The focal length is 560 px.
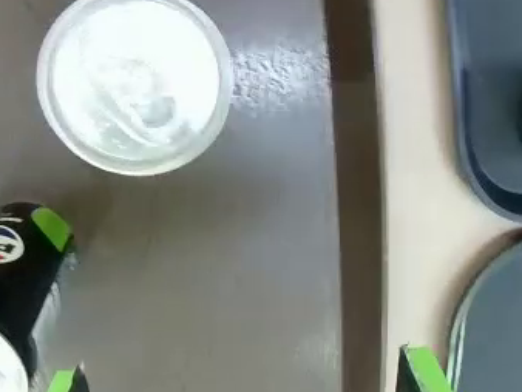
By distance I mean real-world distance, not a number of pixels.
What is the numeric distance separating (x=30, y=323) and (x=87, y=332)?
0.116 m

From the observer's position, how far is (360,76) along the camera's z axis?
10.39 inches

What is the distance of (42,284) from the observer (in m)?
0.205

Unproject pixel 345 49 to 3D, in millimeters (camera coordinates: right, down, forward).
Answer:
(42, -71, 265)

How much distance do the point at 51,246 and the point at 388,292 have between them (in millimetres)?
177

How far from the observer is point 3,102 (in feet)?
0.821

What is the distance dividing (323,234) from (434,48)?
115mm

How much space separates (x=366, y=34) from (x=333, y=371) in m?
0.195

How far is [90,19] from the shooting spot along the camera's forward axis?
0.139 meters

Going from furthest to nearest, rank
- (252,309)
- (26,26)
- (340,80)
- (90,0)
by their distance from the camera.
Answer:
(252,309) > (340,80) > (26,26) > (90,0)

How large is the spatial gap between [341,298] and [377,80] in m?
0.125

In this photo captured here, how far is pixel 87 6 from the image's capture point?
138mm

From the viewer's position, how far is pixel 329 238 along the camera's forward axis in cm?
29.9

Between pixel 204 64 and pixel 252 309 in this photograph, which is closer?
pixel 204 64

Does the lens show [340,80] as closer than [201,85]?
No

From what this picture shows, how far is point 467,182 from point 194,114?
20.6 centimetres

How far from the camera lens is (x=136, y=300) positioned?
0.291m

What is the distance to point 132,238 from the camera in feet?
0.921

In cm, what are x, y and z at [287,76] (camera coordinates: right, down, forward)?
(1.4, -5.9, 27.0)

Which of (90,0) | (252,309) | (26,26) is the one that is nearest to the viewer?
(90,0)

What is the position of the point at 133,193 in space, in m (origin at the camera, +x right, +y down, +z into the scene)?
(-0.063, -0.001, 0.274)

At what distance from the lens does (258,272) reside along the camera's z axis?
11.71 inches

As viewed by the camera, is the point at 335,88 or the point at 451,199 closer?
the point at 335,88
